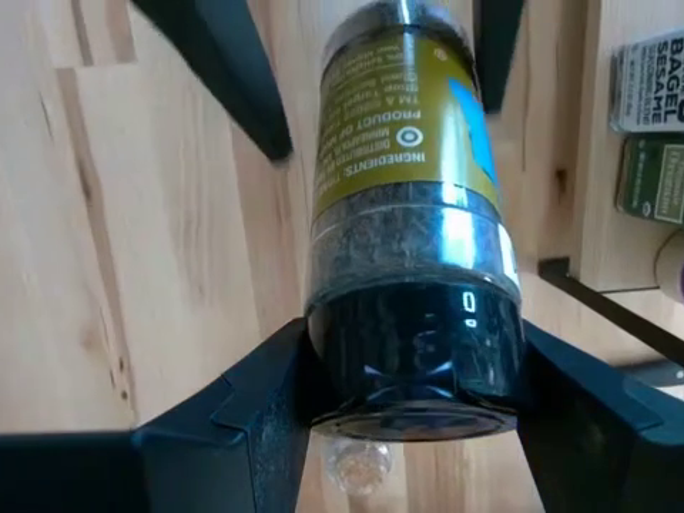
The real-world distance between the yellow-green label seen at (392, 128) and the point at (639, 193) is approximately 8 inches.
The real-world distance between the point at (443, 339) and the point at (29, 29) is approximately 11 inches.
The real-world distance between the point at (498, 211) and the point at (533, 93) is approximately 8 inches.
The real-world distance between the point at (368, 150) and the point at (157, 160) is approximately 8 inches.
The yellow-green label seen at (392, 128) is at a depth of 4 inches.
Between the point at (368, 150) and the point at (443, 339), the one more in the foreground is the point at (443, 339).
Between the point at (533, 93) and the point at (498, 211), the one closer to the camera is the point at (498, 211).
